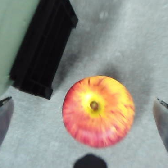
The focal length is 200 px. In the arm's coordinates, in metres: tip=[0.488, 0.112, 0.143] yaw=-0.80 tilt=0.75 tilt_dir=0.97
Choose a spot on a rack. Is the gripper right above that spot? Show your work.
Rack: pixel (44, 43)
Spot straight below the gripper: (97, 113)
Gap right in the image: about -0.057 m
Gap up in the image: about 0.073 m
Image right, in the arm's axes = (cos(yaw), sin(yaw)) = (cos(-0.80), sin(-0.80)) = (0.697, -0.717)
Image up, in the arm's axes = (-sin(yaw), cos(yaw)) = (0.717, 0.697)
Move = gap right * image right + gap up * image up = -0.057 * (0.697, -0.717) + 0.073 * (0.717, 0.697) = (0.013, 0.092) m
Target = tip + move = (0.488, 0.112) + (0.013, 0.092) = (0.501, 0.204) m
Length of the move = sqrt(0.013^2 + 0.092^2) = 0.093 m
Lined up (within 0.02 m)? 0.093 >= 0.02, so no
